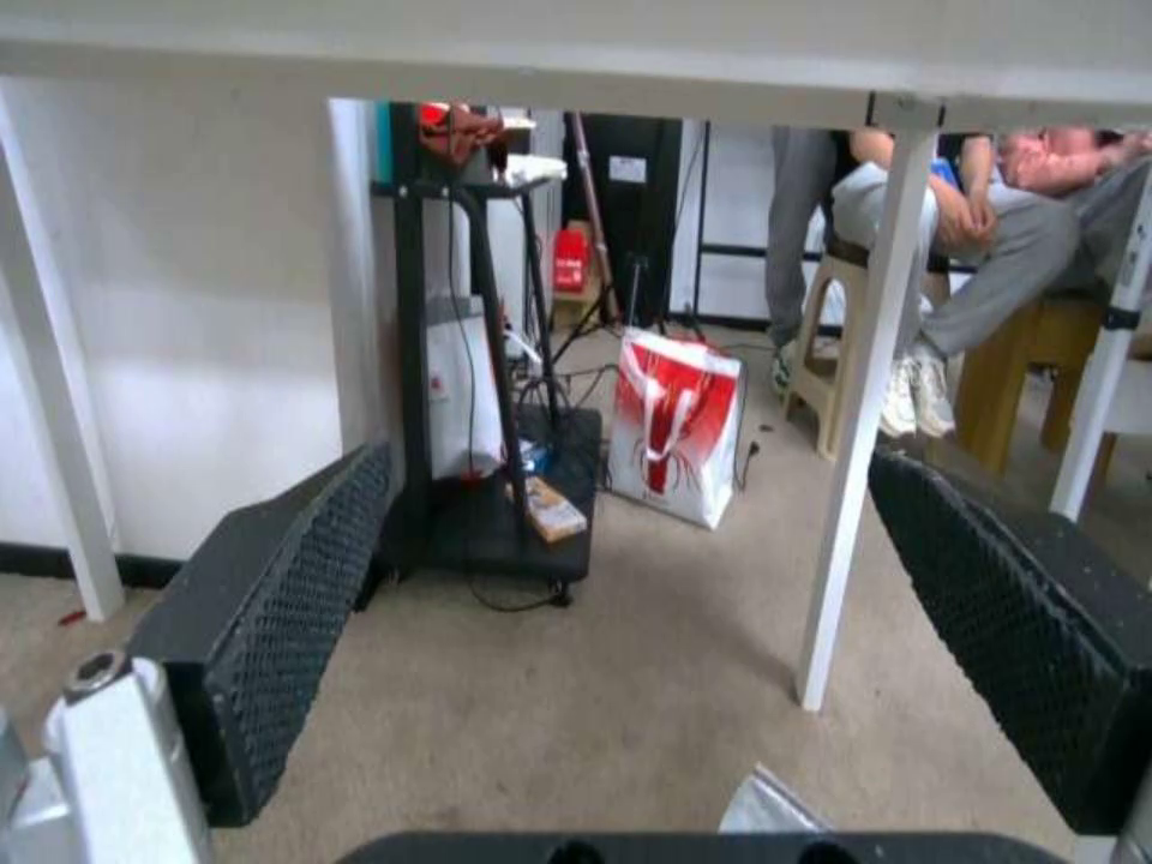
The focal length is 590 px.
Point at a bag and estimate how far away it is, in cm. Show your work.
Pixel: (678, 388)
Endpoints: (613, 421), (737, 436)
Apparent size = sqrt((737 - 613)^2 + (436 - 421)^2) = 125 px
Real size: about 29.5 cm
Distance = focal length * real size / apparent size = 590 * 29.5 / 125 = 139.2 cm
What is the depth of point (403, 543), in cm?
111.7
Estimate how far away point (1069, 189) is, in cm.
146.3
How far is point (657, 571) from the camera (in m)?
1.237
